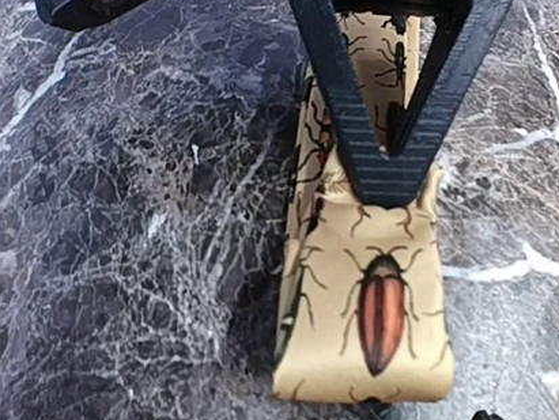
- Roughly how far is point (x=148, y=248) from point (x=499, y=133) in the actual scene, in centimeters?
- approx 13.4cm
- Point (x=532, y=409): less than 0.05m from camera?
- no
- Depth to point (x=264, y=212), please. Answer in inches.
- 5.7in or so.
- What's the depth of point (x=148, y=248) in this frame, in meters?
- Somewhere near 0.137m.
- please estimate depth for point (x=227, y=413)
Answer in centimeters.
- That's 11.2cm.
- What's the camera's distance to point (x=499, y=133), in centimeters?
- I'd estimate 16.6cm.
